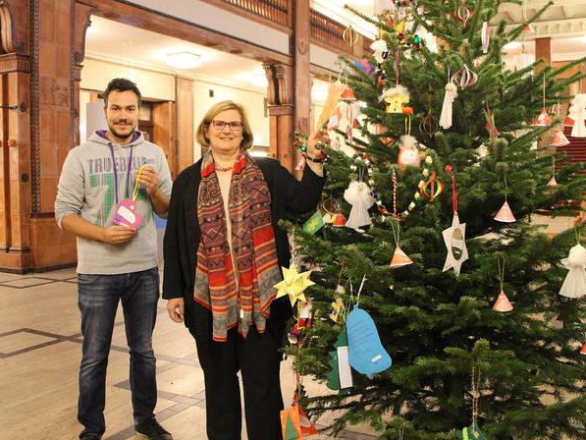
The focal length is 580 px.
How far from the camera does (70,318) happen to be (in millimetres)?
4997

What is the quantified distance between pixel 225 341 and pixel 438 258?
86cm

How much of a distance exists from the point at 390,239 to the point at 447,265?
0.20 metres

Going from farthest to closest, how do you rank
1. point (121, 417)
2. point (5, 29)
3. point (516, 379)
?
point (5, 29), point (121, 417), point (516, 379)

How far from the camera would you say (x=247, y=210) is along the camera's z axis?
2.08m

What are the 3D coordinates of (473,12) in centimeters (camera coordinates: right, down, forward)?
(62, -71, 197)

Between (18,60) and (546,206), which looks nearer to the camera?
(546,206)

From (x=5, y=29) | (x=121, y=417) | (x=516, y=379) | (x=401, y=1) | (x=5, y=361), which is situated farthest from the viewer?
(x=5, y=29)

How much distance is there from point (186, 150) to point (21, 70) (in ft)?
26.1

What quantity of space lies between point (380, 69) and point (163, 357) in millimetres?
2589

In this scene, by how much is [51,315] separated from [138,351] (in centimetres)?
296

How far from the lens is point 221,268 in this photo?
208 cm

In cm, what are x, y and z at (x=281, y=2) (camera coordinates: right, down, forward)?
(-25, -461, 1221)

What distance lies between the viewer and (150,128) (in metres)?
14.8

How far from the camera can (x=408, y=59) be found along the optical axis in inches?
79.9

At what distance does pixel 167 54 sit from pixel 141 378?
10.8 meters

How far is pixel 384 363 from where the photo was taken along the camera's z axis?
1.71 metres

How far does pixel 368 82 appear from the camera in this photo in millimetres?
2153

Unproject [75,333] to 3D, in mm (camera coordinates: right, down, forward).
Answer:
(-1696, 881, 4525)

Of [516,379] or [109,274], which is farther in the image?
[109,274]

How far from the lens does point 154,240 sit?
250 centimetres

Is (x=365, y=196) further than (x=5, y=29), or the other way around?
(x=5, y=29)

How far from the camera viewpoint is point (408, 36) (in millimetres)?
2077
